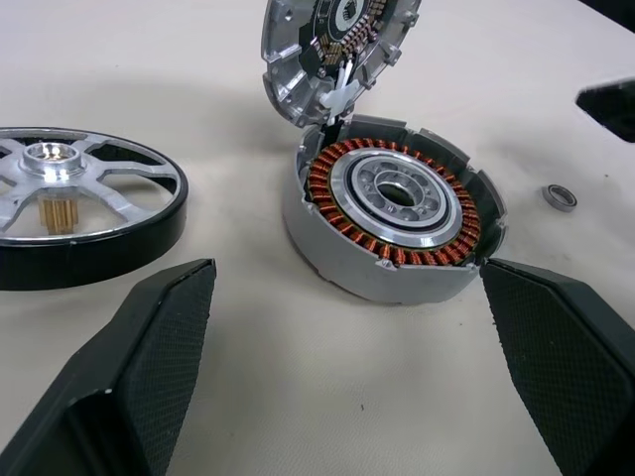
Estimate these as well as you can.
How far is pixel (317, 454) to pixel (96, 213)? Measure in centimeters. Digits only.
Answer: 11.4
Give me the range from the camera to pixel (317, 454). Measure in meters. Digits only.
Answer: 0.115
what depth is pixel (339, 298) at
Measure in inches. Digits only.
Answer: 6.0
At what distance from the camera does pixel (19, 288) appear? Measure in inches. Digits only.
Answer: 4.1
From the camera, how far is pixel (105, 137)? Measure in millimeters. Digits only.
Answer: 159
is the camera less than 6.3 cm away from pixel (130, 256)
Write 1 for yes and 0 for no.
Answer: 0
